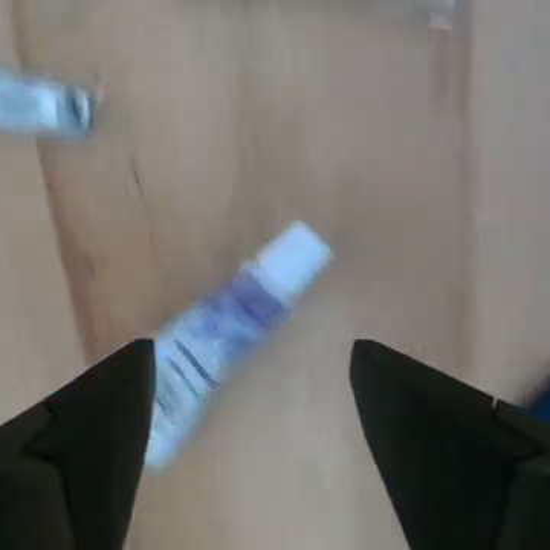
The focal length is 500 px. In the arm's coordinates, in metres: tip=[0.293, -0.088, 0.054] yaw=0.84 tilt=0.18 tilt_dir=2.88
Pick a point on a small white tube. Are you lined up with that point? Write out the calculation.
Small white tube: at (210, 338)
Spot straight below the gripper: (257, 308)
Offset right in the picture ≈ -0.015 m
Offset up in the picture ≈ -0.009 m
Picture right, in the arm's axes = (cos(yaw), sin(yaw)) = (cos(0.84), sin(0.84)) = (0.667, 0.745)
Picture up, in the arm's axes = (-sin(yaw), cos(yaw)) = (-0.745, 0.667)
Move = offset right × picture right + offset up × picture up = -0.015 × (0.667, 0.745) + (-0.009) × (-0.745, 0.667) = (-0.003, -0.017) m
Goal = tip + move = (0.293, -0.088) + (-0.003, -0.017) = (0.290, -0.105) m
Length of the move = √((-0.003)² + (-0.017)²) = 0.017 m
Lined up (within 0.02 m)? 0.017 < 0.02, so yes
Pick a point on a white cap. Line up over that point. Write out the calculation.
White cap: at (294, 257)
Spot straight below the gripper: (257, 308)
Offset right in the picture ≈ 0.012 m
Offset up in the picture ≈ 0.015 m
Picture right, in the arm's axes = (cos(yaw), sin(yaw)) = (cos(0.84), sin(0.84)) = (0.667, 0.745)
Picture up, in the arm's axes = (-sin(yaw), cos(yaw)) = (-0.745, 0.667)
Move = offset right × picture right + offset up × picture up = 0.012 × (0.667, 0.745) + 0.015 × (-0.745, 0.667) = (-0.003, 0.019) m
Goal = tip + move = (0.293, -0.088) + (-0.003, 0.019) = (0.290, -0.069) m
Length of the move = √((-0.003)² + 0.019²) = 0.019 m
Already lined up (within 0.02 m)? 0.019 < 0.02, so yes
